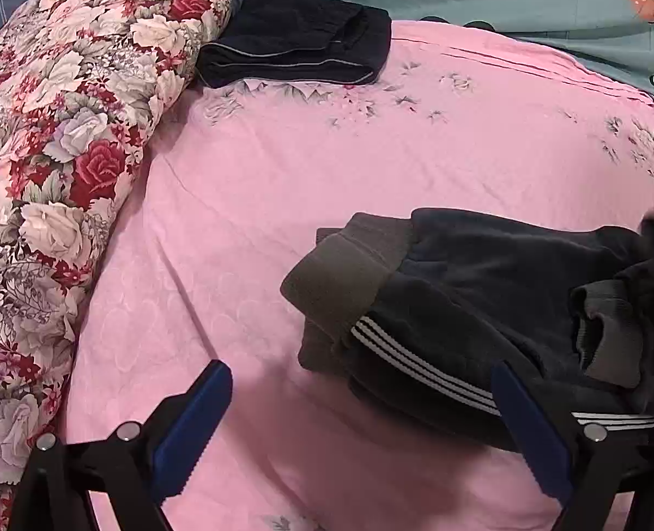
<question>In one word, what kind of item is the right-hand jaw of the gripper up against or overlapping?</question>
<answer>Clothing</answer>
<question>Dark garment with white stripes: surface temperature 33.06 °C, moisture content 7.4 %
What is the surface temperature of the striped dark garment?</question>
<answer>33.06 °C</answer>
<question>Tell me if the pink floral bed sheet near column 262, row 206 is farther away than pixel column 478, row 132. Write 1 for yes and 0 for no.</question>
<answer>0</answer>
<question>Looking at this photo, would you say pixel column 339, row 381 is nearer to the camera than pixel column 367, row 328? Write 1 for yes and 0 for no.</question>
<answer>0</answer>
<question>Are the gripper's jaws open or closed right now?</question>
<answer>Open</answer>
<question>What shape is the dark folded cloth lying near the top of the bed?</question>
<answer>Roughly rectangular</answer>
